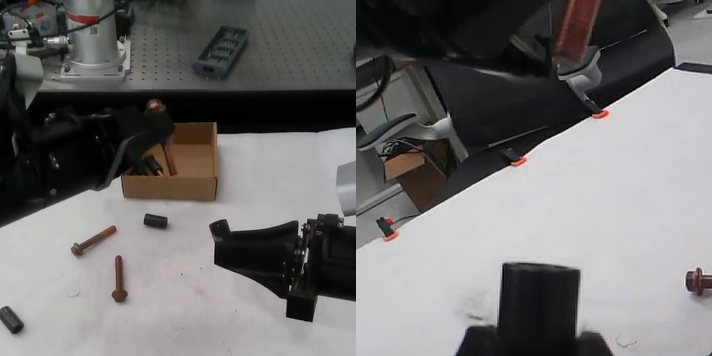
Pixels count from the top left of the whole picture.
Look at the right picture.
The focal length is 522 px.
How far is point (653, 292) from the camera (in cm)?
40.5
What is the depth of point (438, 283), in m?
0.54
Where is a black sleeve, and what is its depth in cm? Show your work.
Location: (539, 305)
Opposite edges: (498, 343), (575, 350)
Apparent size = sqrt((575 - 498)^2 + (350 - 343)^2) = 77 px
True size ≈ 1.6 cm
Depth = focal length * true size / apparent size = 522 * 1.6 / 77 = 10.8 cm
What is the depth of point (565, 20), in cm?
13.8
